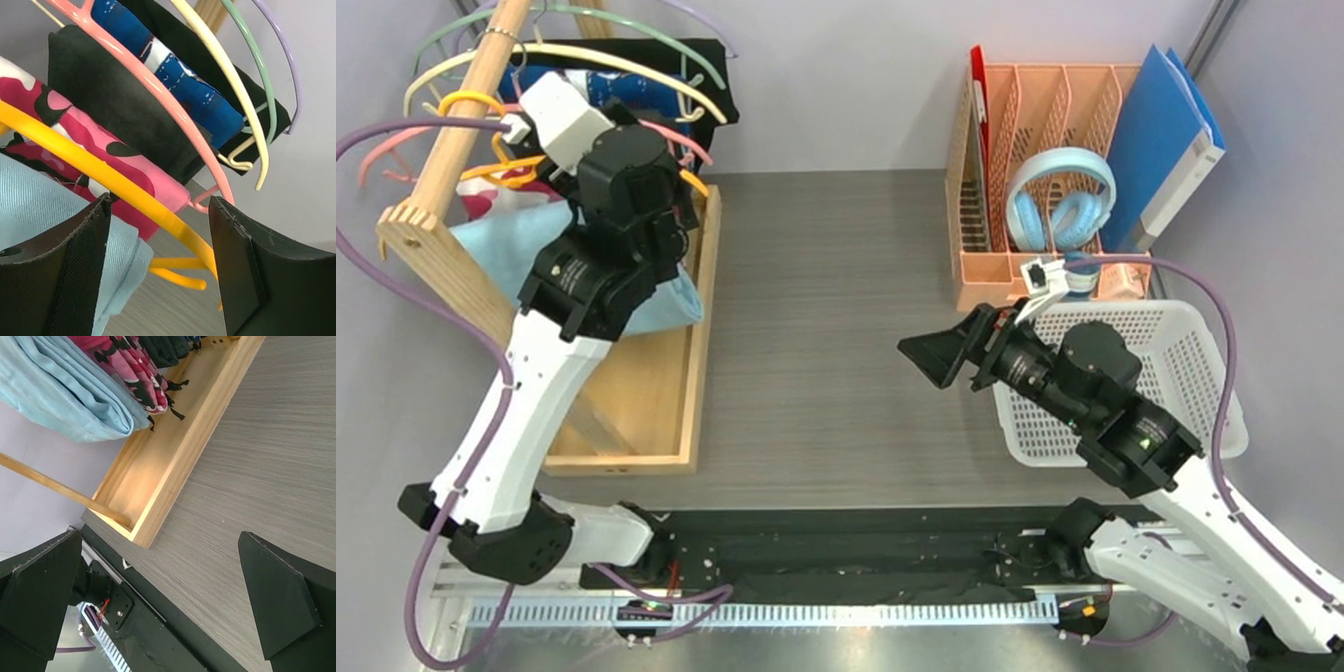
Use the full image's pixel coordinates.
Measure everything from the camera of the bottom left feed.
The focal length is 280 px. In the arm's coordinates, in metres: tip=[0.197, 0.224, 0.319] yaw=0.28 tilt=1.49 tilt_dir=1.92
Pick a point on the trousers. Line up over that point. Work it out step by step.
Trousers: pixel (58, 385)
Where the gripper would land: (317, 622)
Offset right in the image ≈ -0.176 m
Offset up in the image ≈ 0.290 m
Image right, in the arm's axes = (cos(yaw), sin(yaw)) = (cos(0.28), sin(0.28)) = (0.961, 0.276)
Image up, in the arm's axes = (-sin(yaw), cos(yaw)) = (-0.276, 0.961)
Move = offset right · image right + offset up · image up = -0.176 · (0.961, 0.276) + 0.290 · (-0.276, 0.961) = (-0.249, 0.230) m
Goal = tip + move = (0.197, 0.224) + (-0.249, 0.230) = (-0.052, 0.454) m
Distance to move = √((-0.249)² + 0.230²) = 0.339 m
Lined up already (within 0.02 m)? 0.339 ≥ 0.02, so no
